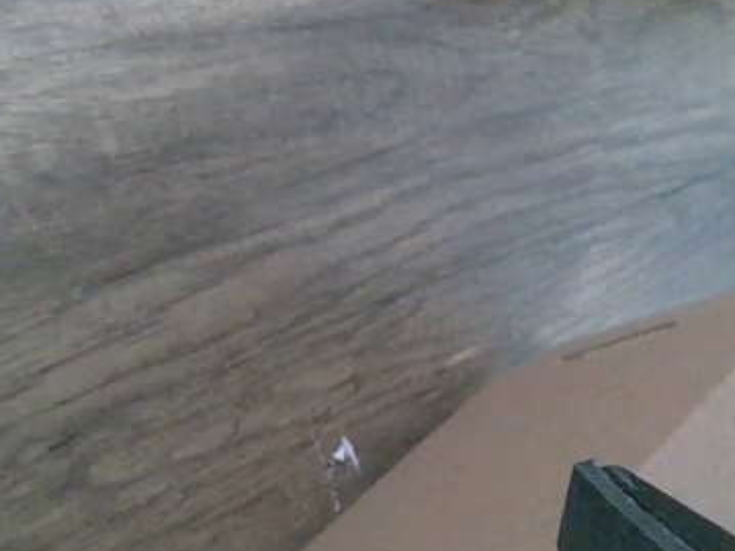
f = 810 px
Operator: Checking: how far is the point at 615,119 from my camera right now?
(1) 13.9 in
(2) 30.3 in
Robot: (1) 13.9 in
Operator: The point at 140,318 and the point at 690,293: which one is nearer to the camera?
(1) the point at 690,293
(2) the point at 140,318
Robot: (2) the point at 140,318
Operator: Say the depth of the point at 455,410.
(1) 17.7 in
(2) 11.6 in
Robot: (2) 11.6 in
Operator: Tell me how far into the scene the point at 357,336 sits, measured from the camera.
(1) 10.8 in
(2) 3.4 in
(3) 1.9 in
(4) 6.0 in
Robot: (1) 10.8 in
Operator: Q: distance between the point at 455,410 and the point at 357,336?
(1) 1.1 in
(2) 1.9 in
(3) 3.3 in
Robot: (2) 1.9 in
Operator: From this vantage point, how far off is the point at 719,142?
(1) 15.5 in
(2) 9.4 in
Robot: (1) 15.5 in
